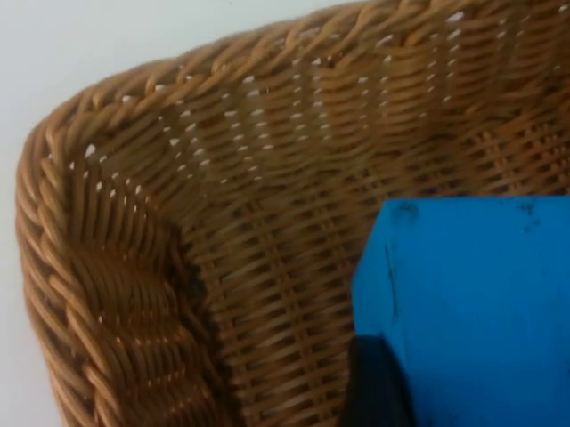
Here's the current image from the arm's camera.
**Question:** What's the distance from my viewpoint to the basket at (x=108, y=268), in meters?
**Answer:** approx. 0.158 m

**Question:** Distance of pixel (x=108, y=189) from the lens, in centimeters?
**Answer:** approx. 16.6 cm

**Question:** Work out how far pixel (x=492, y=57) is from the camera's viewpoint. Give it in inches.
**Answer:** approx. 7.6 in

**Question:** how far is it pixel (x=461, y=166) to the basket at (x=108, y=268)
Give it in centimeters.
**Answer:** approx. 13.5 cm

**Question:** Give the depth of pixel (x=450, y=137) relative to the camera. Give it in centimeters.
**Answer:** approx. 21.5 cm

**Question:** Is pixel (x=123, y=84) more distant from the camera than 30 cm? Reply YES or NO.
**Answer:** NO

